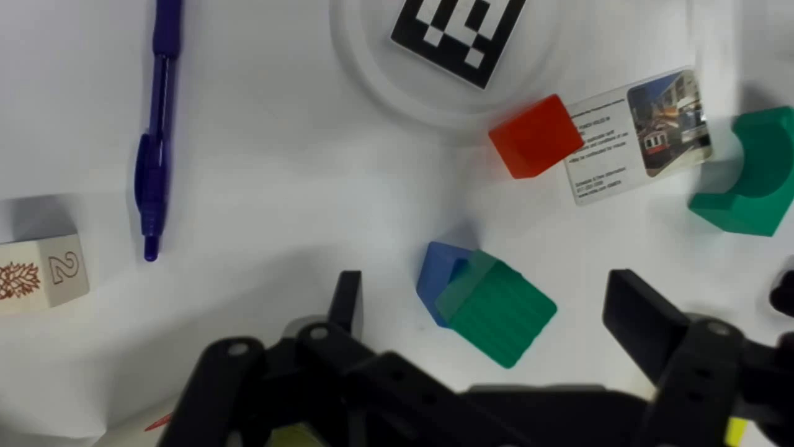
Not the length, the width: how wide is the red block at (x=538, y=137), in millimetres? Around 37 mm across.
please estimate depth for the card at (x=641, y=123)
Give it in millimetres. 249 mm from the camera.
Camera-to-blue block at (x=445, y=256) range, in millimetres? I'd estimate 205 mm.
